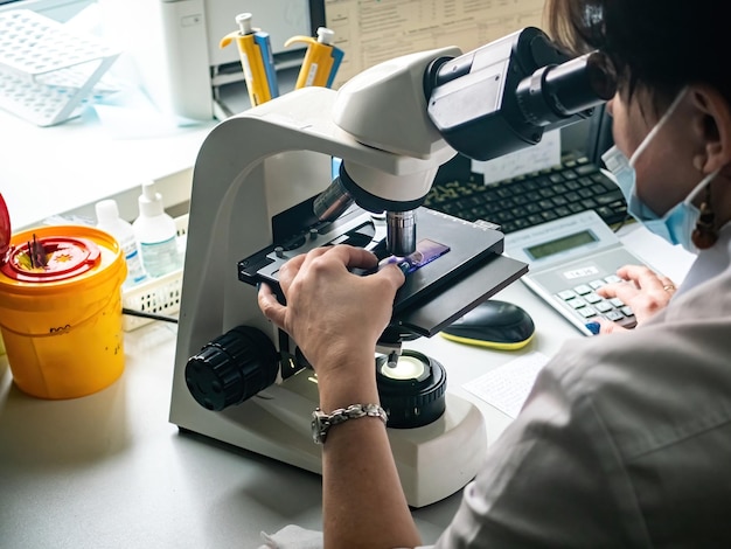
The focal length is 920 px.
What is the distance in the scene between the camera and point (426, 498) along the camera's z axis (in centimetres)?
102

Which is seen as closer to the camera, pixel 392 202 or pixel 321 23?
pixel 392 202

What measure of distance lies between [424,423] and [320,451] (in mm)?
124

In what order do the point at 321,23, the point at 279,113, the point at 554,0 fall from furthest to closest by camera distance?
1. the point at 321,23
2. the point at 279,113
3. the point at 554,0

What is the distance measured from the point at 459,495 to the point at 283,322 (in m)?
0.29

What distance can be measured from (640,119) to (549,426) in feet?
0.84

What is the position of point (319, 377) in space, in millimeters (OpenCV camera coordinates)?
(-45, 101, 897)

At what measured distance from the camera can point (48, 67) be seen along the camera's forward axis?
59.4 inches

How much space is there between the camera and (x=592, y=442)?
64 cm

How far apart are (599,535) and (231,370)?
492mm

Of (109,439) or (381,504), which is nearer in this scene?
(381,504)

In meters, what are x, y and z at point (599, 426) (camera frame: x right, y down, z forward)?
(0.16, 0.11, 0.64)

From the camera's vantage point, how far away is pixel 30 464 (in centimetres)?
109

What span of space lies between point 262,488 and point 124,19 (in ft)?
3.02

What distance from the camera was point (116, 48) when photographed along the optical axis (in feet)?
5.22

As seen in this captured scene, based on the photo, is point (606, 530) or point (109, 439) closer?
point (606, 530)

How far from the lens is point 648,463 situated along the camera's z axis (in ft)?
2.06

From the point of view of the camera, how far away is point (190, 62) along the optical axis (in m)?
1.51

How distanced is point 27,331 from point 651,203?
0.75 meters

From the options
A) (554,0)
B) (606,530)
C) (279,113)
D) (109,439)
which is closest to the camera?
(606,530)

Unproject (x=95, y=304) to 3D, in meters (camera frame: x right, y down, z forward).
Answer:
(-0.33, 0.04, 1.13)

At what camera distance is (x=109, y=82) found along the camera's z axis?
5.48ft

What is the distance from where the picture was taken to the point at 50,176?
1472 millimetres
